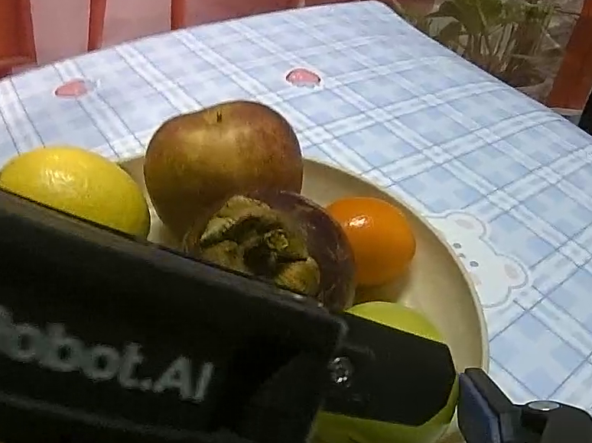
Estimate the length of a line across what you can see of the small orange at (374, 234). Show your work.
Real span ≈ 3.6 cm
Endpoints: (360, 197), (394, 283)
Span in the image = √((394 - 360)² + (283 - 197)²) = 92 px
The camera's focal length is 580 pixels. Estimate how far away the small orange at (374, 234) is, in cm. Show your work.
Distance = focal length · real span / span in the image = 580 · 3.6 / 92 = 22.7 cm
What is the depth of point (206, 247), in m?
0.17
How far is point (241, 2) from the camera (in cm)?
81.7
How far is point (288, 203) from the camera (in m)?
0.18
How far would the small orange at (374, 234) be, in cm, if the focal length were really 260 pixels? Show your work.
Distance = focal length · real span / span in the image = 260 · 3.6 / 92 = 10.2 cm
